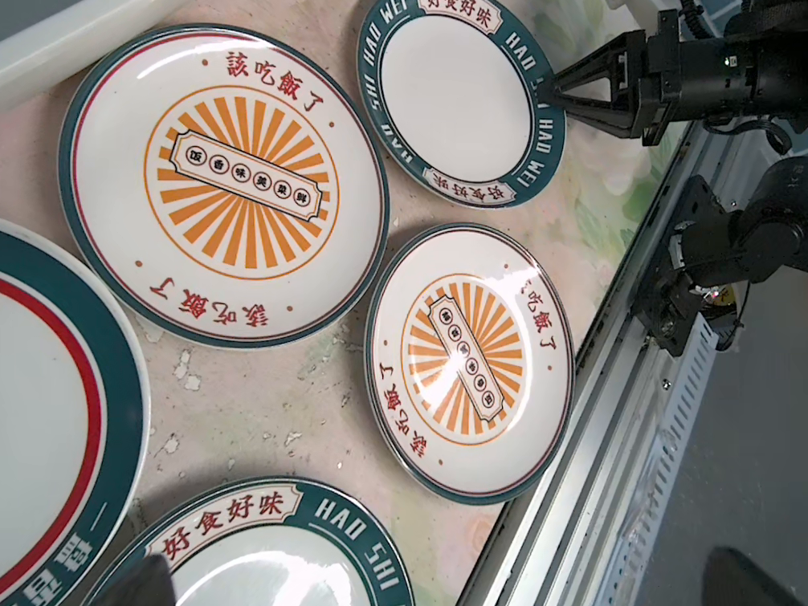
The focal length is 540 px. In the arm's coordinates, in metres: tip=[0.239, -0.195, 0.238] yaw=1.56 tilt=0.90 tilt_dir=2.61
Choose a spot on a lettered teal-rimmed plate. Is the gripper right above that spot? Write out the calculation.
Lettered teal-rimmed plate: at (453, 63)
Going straight down, the gripper lands at: (191, 483)
Gap right in the image ≈ 0.162 m
Gap up in the image ≈ 0.288 m
Image right, in the arm's axes = (cos(yaw), sin(yaw)) = (cos(1.56), sin(1.56)) = (0.011, 1.000)
Image up, in the arm's axes = (-sin(yaw), cos(yaw)) = (-1.000, 0.011)
Move = gap right · image right + gap up · image up = 0.162 · (0.011, 1.000) + 0.288 · (-1.000, 0.011) = (-0.286, 0.165) m
Target = tip + move = (0.239, -0.195) + (-0.286, 0.165) = (-0.047, -0.030) m
Length of the move = √((-0.286)² + 0.165²) = 0.330 m
Lined up (within 0.02 m)? 0.330 ≥ 0.02, so no
